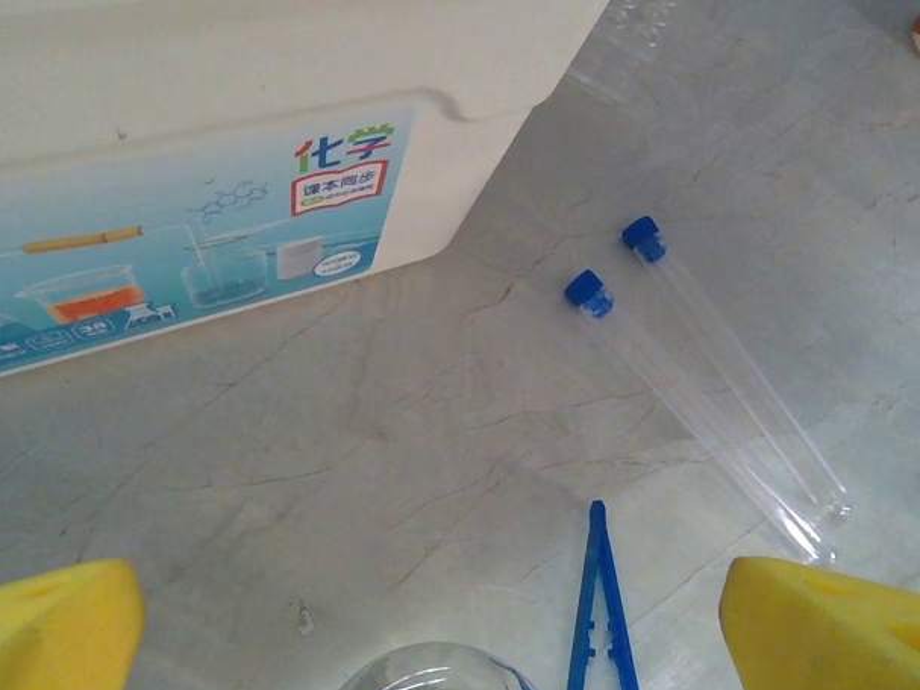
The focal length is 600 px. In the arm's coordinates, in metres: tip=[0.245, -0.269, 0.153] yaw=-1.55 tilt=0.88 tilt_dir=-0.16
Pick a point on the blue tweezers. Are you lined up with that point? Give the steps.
Blue tweezers: pixel (597, 561)
Where the gripper would land if it went straight down: (350, 610)
Gap right in the image ≈ 0.096 m
Gap up in the image ≈ 0.018 m
Image right, in the arm's axes = (cos(yaw), sin(yaw)) = (cos(-1.55), sin(-1.55)) = (0.021, -1.000)
Image up, in the arm's axes = (-sin(yaw), cos(yaw)) = (1.000, 0.021)
Move = gap right × image right + gap up × image up = 0.096 × (0.021, -1.000) + 0.018 × (1.000, 0.021) = (0.020, -0.096) m
New position = tip + move = (0.245, -0.269) + (0.020, -0.096) = (0.265, -0.365) m
Length of the move = √(0.020² + (-0.096)²) = 0.098 m
Lined up (within 0.02 m)? 0.098 ≥ 0.02, so no
